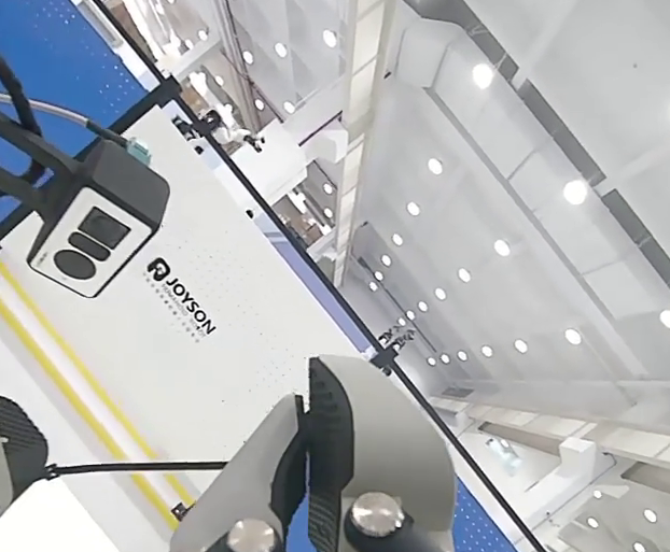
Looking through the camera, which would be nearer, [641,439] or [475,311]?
[641,439]

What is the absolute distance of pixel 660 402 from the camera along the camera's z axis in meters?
5.583

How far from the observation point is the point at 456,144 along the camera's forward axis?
232.64 inches

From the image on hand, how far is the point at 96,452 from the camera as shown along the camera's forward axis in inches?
69.58

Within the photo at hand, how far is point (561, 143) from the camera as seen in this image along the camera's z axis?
16.190ft

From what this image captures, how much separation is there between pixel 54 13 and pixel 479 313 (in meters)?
6.760

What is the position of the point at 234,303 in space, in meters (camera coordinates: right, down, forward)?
(-0.367, 0.111, 1.897)

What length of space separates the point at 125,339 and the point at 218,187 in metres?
0.626

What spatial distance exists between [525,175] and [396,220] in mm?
2444

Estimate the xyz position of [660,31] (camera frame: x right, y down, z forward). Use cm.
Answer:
(215.2, -160.7, 370.8)

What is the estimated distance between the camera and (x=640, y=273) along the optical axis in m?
5.028

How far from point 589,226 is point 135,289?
4612mm

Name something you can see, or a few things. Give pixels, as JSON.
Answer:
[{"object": "zip tie", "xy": [137, 468]}]

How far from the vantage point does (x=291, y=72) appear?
6.497 m

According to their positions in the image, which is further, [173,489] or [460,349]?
[460,349]

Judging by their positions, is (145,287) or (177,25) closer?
(145,287)

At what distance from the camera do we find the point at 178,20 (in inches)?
247.28

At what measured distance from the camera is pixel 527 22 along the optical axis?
450.3cm
